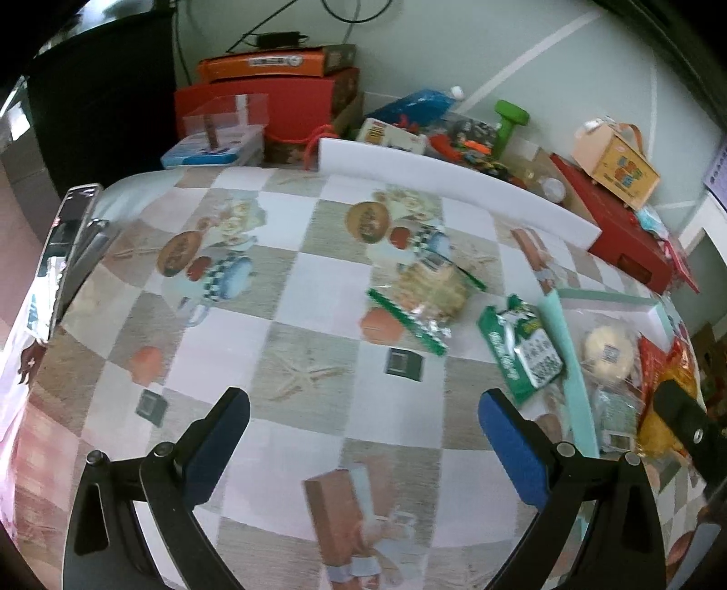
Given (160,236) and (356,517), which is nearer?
(356,517)

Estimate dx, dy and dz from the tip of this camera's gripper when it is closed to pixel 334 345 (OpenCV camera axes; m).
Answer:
(-0.018, -0.013, 0.053)

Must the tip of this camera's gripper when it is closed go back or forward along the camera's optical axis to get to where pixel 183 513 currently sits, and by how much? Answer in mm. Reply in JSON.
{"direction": "back", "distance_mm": 89}

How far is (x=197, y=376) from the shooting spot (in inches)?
6.17

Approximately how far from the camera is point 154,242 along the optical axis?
20.4cm

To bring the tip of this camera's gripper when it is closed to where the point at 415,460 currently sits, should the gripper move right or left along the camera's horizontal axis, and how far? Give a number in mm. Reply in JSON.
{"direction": "right", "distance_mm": 32}

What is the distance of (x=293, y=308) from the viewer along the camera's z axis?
19.4 centimetres

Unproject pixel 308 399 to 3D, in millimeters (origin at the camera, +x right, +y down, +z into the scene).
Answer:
(-33, 53, 162)

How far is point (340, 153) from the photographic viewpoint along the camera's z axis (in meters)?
0.288

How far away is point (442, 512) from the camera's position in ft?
0.435

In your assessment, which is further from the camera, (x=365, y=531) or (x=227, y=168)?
(x=227, y=168)

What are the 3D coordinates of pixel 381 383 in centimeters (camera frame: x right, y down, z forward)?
(1.2, 4.5, 17.5)

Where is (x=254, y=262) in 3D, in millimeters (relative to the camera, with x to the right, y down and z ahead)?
(-86, -40, 209)

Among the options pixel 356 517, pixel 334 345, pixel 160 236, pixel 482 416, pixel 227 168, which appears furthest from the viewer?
pixel 227 168

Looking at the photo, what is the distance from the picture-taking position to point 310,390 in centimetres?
16.5

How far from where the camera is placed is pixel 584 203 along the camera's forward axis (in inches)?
12.88

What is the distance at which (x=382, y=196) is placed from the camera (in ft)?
0.868

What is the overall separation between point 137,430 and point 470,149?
589 millimetres

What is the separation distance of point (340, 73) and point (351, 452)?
511mm

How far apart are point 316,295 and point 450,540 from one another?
0.192 meters

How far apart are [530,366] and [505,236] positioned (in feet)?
0.528

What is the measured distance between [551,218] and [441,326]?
0.858 ft

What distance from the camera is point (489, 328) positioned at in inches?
7.75

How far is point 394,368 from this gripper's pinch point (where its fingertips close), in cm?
5.5

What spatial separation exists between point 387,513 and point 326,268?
0.177 m

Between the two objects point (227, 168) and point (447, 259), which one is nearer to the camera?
point (447, 259)

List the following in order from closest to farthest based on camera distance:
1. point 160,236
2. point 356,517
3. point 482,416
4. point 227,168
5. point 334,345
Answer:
point 482,416 < point 356,517 < point 334,345 < point 160,236 < point 227,168
